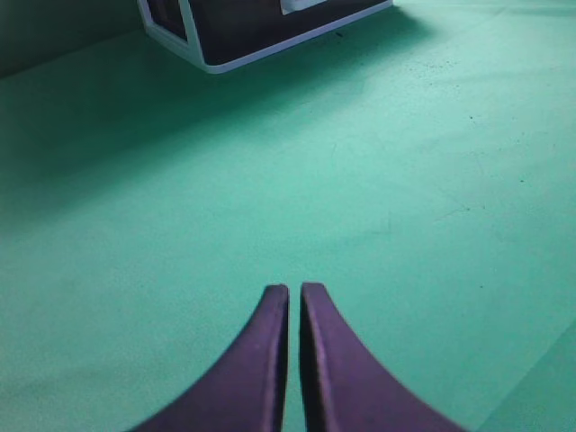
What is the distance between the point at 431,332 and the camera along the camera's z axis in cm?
27.2

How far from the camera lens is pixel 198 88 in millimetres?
555

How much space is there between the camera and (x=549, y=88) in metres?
0.47

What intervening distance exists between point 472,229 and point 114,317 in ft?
0.86

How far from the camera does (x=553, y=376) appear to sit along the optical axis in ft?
0.81

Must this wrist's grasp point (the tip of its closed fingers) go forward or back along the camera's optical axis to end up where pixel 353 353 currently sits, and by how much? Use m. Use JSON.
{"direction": "back", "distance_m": 0.037}

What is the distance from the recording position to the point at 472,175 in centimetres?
37.9

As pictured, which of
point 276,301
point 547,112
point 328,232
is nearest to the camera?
point 276,301

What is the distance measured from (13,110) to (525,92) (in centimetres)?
59.5

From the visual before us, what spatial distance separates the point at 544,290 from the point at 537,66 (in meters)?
0.33

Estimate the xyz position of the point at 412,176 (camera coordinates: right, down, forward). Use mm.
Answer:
(109, -21, 386)

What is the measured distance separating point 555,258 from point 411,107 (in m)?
0.22

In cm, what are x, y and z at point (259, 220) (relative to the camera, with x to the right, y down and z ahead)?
(-2.3, 1.6, 36.2)

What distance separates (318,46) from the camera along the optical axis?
24.31 inches

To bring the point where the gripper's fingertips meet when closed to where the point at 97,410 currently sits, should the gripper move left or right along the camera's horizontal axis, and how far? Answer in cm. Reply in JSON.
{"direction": "left", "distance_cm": 11.1}

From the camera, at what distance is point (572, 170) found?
0.37 m

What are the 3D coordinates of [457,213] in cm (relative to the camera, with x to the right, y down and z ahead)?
(13.2, 1.0, 34.6)

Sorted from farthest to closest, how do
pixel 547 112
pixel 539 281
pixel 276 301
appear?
pixel 547 112
pixel 539 281
pixel 276 301

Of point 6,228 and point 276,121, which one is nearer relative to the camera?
point 6,228

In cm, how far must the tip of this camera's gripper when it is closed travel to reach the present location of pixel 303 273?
19.7

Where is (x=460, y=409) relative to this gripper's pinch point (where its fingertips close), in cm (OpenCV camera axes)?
(8.9, 7.9, 11.7)

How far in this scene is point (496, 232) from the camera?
0.33 m

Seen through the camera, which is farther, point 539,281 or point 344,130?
point 344,130

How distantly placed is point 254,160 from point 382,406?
0.37 metres

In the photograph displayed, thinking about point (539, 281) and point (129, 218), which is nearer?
point (539, 281)

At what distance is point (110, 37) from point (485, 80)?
556 mm

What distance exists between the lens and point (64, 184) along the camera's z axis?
42.6 centimetres
